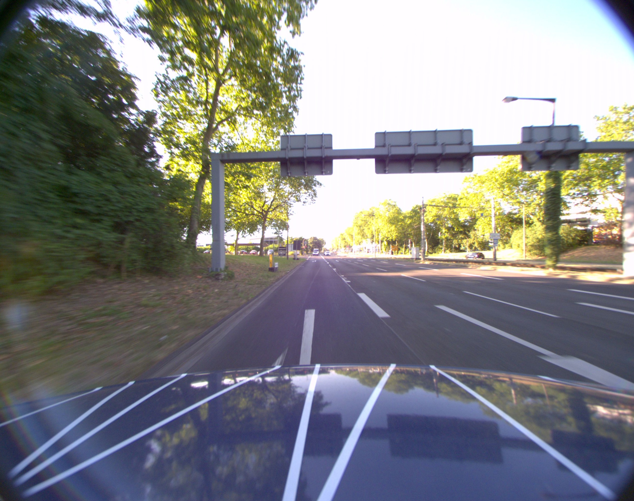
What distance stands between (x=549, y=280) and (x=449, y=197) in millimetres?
67111

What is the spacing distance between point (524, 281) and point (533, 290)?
2065 millimetres

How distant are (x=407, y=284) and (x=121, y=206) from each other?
10543mm

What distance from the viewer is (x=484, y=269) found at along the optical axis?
1525cm

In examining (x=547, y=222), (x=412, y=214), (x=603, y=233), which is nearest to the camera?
(x=547, y=222)

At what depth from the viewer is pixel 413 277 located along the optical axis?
12.0 m

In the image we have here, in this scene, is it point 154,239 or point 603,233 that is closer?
point 154,239

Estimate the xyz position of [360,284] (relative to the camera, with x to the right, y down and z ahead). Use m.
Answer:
(1.90, 1.39, 9.94)

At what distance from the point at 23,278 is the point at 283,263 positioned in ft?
69.7

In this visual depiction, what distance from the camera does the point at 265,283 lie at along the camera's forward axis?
1054cm

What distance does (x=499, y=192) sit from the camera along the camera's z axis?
40.0 metres

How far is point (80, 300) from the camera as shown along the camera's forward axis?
16.4 feet

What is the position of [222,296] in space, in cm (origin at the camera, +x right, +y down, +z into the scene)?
(-322, 147, 750)

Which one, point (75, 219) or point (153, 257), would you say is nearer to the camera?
point (75, 219)

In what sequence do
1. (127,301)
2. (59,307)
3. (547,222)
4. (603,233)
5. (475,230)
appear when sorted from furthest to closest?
(475,230)
(603,233)
(547,222)
(127,301)
(59,307)

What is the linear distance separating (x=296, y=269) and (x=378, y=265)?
786 cm

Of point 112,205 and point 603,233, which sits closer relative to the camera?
point 112,205

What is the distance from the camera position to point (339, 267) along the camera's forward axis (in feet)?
67.0

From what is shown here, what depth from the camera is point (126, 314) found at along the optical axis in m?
5.08

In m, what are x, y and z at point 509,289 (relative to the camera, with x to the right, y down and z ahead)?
(6.86, 1.32, 7.98)

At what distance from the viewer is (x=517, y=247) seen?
4145 centimetres

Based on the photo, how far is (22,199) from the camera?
5.14 meters

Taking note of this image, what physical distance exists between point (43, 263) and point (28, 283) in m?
0.44
